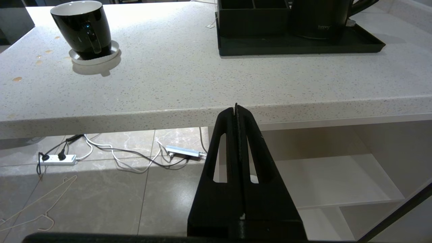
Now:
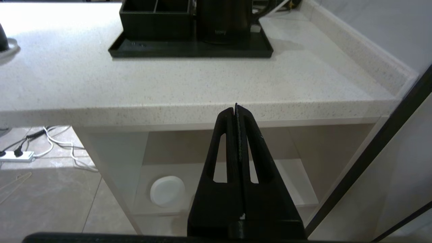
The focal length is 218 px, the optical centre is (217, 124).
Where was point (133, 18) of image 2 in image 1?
[232, 14]
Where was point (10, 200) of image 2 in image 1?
[61, 203]
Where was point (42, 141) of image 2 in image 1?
[81, 144]
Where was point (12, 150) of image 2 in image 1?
[54, 153]
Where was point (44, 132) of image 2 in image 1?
[82, 135]
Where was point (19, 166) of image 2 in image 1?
[63, 170]
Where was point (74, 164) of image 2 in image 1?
[117, 166]
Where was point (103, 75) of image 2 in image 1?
[226, 73]
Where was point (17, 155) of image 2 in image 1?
[60, 158]
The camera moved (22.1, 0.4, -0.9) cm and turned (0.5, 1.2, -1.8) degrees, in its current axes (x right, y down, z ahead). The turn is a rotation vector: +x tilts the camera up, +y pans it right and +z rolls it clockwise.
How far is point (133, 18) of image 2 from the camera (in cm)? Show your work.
Same point in image 1: (232, 14)
Lens distortion: small
Corrected for the turn = (232, 14) rotated by (-0.5, -1.2, 1.8) degrees = (231, 17)
Disparity in x = 231 - 133 = 98 px
Pixels from centre = 231 - 217 = 14 px
Depth = (focal length * move right - pixels from centre * move ahead) / disparity = (218 * 22.1 - 14 * (-0.9)) / 98 = (4817.8 - (-12.6)) / 98 = 4830.4 / 98 = 49.3 cm
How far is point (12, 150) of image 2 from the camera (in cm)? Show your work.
Same point in image 1: (54, 153)
Lens distortion: too large to triangulate
Estimated depth ~ 132.1 cm
